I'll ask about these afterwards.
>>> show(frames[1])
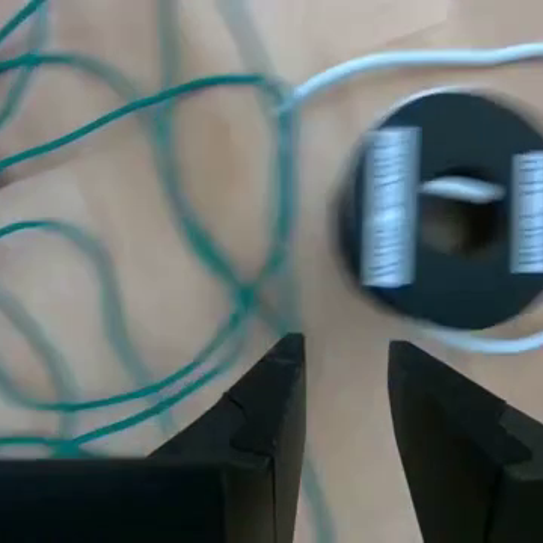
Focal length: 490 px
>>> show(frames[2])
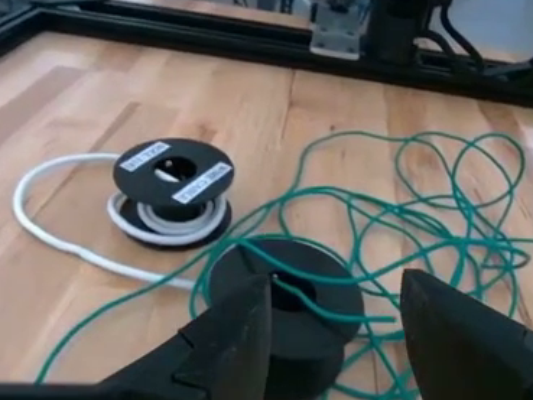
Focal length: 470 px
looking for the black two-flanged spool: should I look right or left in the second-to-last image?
right
